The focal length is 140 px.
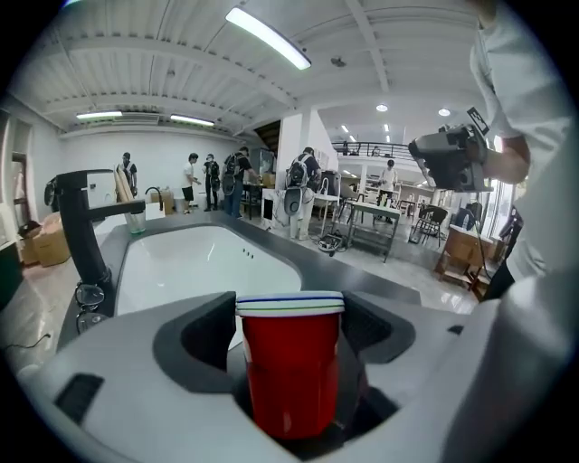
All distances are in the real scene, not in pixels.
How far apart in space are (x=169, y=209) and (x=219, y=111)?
2872 mm

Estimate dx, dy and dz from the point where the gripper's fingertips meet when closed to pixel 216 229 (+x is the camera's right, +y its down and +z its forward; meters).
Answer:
(-0.263, -0.053, 0.339)

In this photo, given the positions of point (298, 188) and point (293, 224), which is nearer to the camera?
point (298, 188)

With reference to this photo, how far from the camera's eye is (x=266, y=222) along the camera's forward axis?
9.230 feet

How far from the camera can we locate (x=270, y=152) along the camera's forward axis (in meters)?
3.821

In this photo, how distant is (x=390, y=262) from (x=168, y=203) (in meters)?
5.048

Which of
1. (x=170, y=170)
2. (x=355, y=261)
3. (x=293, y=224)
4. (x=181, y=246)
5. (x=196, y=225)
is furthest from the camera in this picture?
(x=170, y=170)

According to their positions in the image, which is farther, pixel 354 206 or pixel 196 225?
pixel 354 206

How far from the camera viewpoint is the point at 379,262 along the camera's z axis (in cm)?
186.0

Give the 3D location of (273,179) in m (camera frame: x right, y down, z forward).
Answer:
(-0.397, -1.248, 3.317)

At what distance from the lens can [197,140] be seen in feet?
11.219

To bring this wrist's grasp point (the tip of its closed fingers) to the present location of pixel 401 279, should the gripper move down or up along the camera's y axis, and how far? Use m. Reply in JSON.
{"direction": "down", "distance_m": 0.628}

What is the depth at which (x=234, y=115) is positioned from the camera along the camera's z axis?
2.966m

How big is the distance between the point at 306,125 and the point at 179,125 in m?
3.608

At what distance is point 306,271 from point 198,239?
0.369 m

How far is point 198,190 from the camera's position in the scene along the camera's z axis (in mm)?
3974

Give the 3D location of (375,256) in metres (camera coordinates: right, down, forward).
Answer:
(1.426, 0.452, 2.031)

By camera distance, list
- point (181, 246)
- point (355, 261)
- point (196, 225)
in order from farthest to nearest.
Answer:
point (355, 261)
point (196, 225)
point (181, 246)

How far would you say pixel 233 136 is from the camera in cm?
387.7

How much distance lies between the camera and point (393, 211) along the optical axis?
177.3cm

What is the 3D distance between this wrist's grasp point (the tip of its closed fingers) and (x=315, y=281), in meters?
0.143

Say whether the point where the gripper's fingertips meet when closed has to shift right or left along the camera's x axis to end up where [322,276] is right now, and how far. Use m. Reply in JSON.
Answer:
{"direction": "right", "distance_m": 0.057}

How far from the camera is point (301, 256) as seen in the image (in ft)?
1.044

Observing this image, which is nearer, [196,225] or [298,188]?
[196,225]

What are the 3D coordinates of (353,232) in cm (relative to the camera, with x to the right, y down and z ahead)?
(117.7, 6.9, 240.2)

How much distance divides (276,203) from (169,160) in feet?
11.819

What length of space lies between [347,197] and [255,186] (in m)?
2.103
